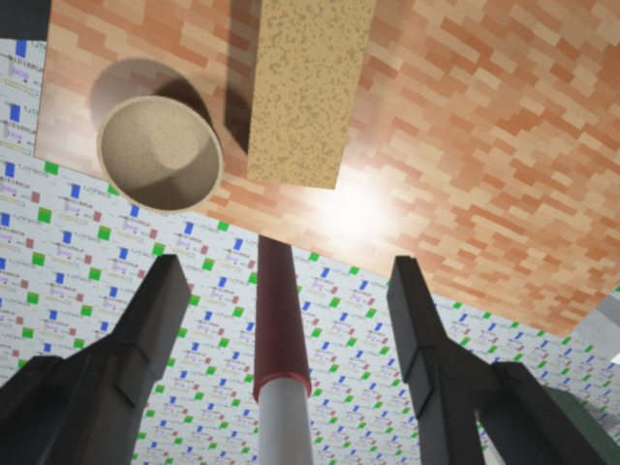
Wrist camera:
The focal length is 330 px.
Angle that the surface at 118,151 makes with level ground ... 65 deg
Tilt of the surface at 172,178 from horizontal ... 42 deg
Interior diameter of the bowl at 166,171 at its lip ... 3.9 inches
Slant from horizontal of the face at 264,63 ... 0 deg
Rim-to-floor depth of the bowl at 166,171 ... 1.9 inches
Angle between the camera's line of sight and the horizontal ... 61 deg
